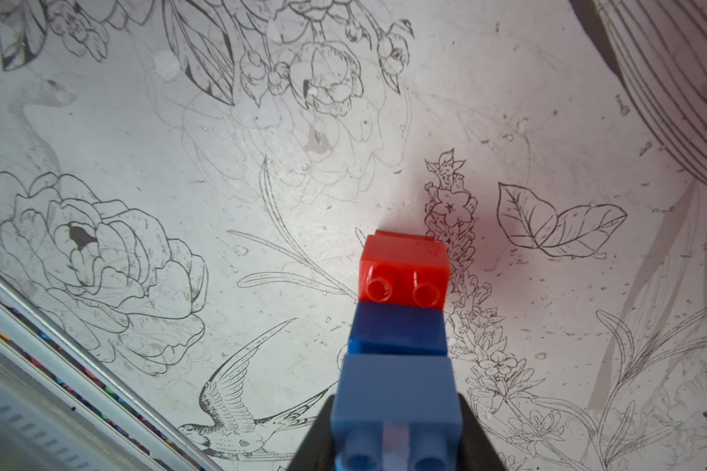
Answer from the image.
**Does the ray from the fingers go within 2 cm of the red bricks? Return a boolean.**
False

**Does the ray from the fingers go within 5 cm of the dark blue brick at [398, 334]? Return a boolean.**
True

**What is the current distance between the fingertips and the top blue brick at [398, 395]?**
2.3 cm

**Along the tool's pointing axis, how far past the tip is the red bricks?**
2.9 cm

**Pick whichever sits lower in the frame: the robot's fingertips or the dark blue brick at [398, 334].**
The robot's fingertips

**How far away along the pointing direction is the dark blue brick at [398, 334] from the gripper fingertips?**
1.1 cm

